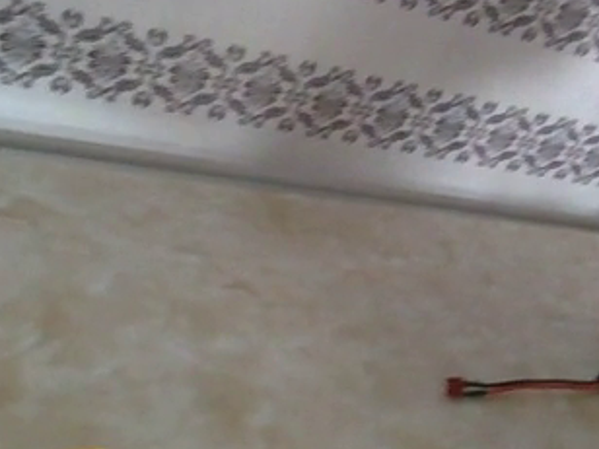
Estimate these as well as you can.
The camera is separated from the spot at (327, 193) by 69.0 cm.
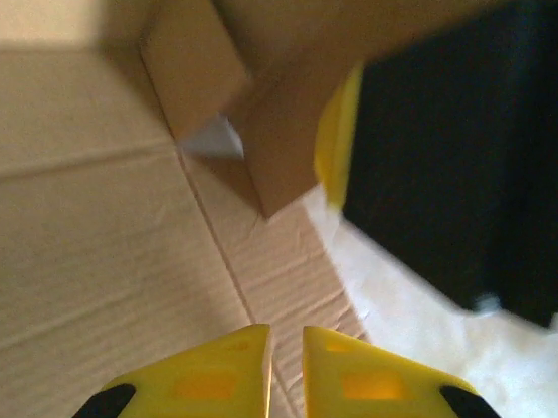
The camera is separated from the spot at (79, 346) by 13.0 cm.
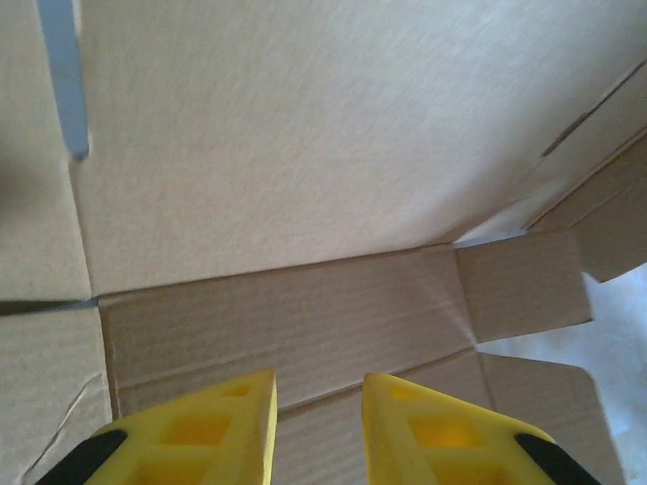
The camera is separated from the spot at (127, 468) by 5.5 cm.
